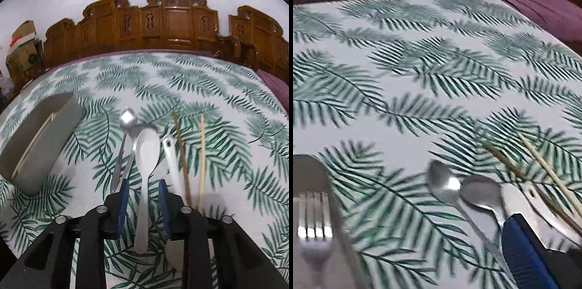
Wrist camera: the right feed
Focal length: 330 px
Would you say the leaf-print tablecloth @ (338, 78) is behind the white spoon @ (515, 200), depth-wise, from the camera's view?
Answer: Yep.
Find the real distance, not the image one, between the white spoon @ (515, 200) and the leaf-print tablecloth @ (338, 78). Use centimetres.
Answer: Roughly 27.3 cm.
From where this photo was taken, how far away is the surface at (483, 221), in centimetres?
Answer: Roughly 29.6 cm.
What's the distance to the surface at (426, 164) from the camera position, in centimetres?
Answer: Roughly 33.5 cm.
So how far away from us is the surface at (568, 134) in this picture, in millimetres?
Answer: Roughly 418 mm.
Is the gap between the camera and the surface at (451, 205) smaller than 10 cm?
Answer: Nope.
